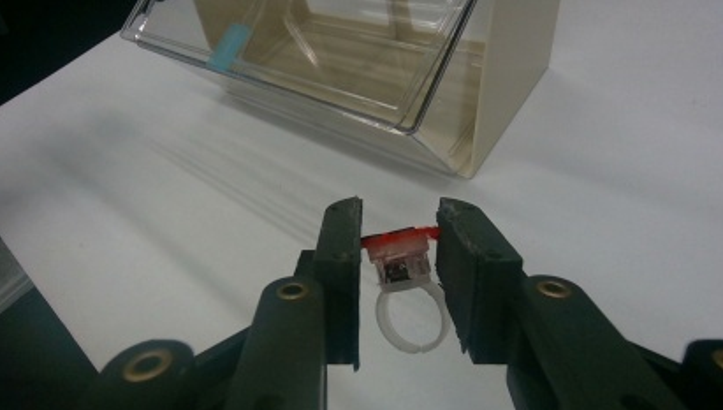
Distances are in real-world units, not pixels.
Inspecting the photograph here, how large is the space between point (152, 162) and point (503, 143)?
0.289m

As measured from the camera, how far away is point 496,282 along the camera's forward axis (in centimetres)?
7.4

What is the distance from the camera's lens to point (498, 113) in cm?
23.7

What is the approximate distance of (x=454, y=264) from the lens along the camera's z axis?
0.086 metres

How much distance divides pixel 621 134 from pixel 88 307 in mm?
363

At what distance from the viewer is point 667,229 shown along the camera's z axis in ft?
0.638

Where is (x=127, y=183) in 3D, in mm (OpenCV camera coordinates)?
(-198, -18, 324)

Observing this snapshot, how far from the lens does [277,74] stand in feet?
0.682

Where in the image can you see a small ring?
(403, 285)

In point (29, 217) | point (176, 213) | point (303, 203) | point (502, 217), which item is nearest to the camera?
point (502, 217)

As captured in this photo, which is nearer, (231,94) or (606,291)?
(606,291)

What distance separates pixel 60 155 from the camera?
374mm

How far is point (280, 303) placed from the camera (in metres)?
0.067

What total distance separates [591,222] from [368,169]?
0.140 meters

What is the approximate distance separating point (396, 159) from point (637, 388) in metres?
0.227

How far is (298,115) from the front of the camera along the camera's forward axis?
308 millimetres

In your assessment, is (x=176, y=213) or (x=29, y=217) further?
(x=29, y=217)

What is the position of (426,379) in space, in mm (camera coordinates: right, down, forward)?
(31, 82, 180)
